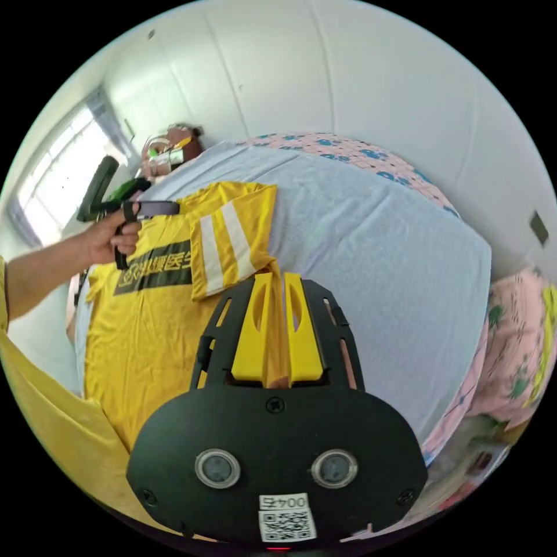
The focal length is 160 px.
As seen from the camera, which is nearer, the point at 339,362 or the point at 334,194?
the point at 339,362

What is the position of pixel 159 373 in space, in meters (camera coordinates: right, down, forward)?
(-0.193, 0.147, 0.191)

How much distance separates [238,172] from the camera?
449mm

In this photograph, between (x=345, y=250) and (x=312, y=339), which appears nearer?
(x=312, y=339)

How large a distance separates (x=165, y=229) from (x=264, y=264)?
1.151 ft

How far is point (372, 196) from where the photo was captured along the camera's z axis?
0.287m

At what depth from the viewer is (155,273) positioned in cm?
29.3

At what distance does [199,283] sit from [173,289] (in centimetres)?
6.4

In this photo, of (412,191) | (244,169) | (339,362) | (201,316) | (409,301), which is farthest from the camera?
(244,169)

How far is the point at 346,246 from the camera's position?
0.240 meters

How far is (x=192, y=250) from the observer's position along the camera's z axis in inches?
11.57

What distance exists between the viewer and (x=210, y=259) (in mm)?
275

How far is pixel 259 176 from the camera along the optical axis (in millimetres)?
402

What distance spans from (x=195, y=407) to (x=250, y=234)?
0.274m

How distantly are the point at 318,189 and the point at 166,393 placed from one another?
1.580ft

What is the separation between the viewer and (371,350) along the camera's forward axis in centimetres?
16.8

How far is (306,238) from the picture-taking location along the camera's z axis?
0.857 ft

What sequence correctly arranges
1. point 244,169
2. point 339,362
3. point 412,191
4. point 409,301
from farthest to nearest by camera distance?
point 244,169 > point 412,191 > point 409,301 > point 339,362

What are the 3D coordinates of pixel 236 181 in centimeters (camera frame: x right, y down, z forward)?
(-12.8, -29.2, 41.4)

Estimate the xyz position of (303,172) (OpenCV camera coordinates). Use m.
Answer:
(0.062, -0.293, 0.375)

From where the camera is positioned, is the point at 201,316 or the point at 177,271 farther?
the point at 177,271

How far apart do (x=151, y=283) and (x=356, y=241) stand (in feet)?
1.336

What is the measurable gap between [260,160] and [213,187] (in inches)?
7.73
